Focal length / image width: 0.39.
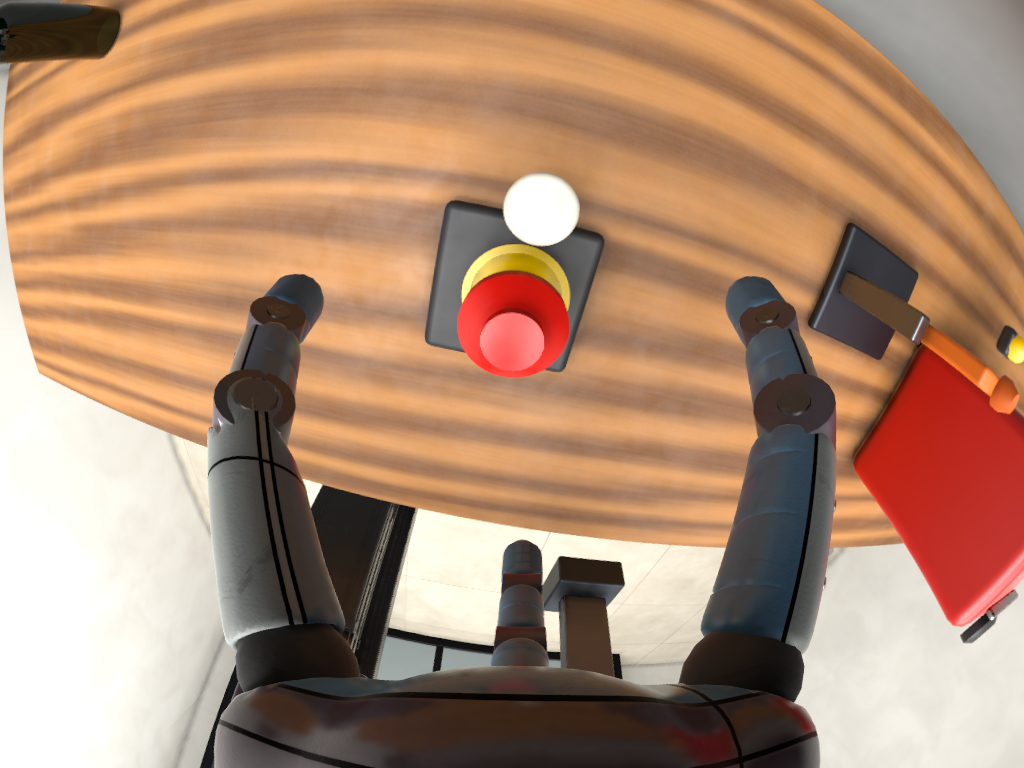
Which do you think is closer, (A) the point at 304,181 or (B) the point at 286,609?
(B) the point at 286,609

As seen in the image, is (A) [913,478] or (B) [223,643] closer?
(A) [913,478]

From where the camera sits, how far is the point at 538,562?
0.166m

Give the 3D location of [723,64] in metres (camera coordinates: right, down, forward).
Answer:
(0.158, -0.238, 0.205)

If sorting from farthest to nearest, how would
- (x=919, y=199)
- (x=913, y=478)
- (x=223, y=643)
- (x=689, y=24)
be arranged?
(x=223, y=643) → (x=913, y=478) → (x=919, y=199) → (x=689, y=24)

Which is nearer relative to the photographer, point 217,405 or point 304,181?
point 217,405

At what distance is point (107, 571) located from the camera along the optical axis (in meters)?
0.980

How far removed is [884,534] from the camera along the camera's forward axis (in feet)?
1.643

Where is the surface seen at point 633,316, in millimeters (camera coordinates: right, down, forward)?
(100, -55, 317)

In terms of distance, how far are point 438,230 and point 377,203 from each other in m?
0.053

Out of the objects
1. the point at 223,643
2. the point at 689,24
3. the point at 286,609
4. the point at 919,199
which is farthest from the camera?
the point at 223,643

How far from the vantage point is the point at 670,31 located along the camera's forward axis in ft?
0.645

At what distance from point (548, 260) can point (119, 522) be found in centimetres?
206.4

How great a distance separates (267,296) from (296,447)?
14.65 inches

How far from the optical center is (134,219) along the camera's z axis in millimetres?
266

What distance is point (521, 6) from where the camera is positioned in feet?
0.640

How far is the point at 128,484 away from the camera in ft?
3.861

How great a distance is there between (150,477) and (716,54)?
2294 millimetres

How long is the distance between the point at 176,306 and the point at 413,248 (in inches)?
11.10

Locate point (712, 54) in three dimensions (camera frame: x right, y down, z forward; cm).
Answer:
(14.8, -24.4, 20.2)

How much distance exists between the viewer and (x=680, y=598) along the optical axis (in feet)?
6.496

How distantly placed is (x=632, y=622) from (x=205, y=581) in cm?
270.5

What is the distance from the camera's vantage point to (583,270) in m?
0.285
